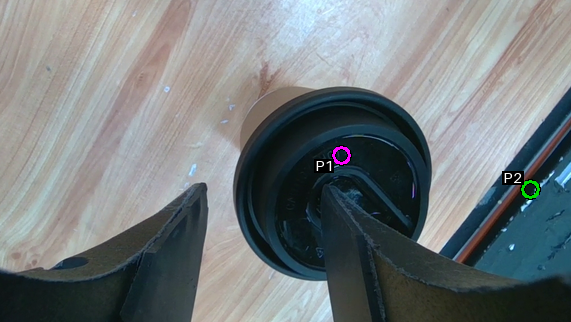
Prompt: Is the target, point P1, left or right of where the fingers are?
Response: right

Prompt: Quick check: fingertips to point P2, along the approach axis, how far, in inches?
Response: 3.6

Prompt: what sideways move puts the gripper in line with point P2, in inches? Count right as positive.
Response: 8.7

